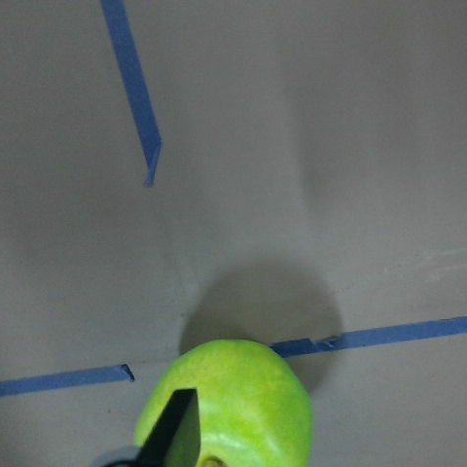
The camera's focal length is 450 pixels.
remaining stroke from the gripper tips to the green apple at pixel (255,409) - 24 millimetres
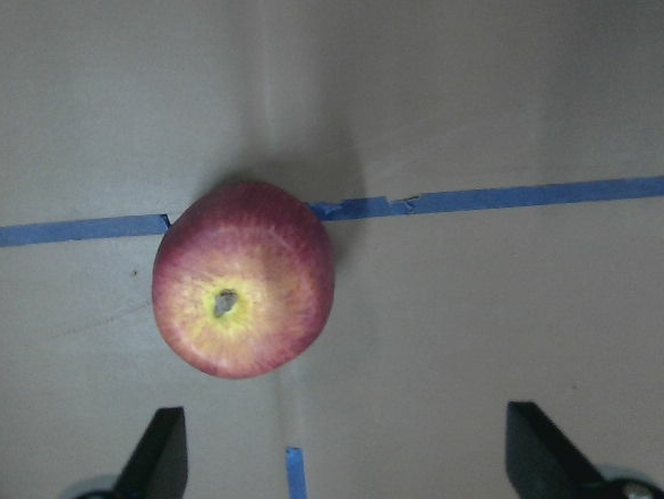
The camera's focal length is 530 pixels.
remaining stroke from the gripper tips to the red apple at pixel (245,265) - 33 millimetres
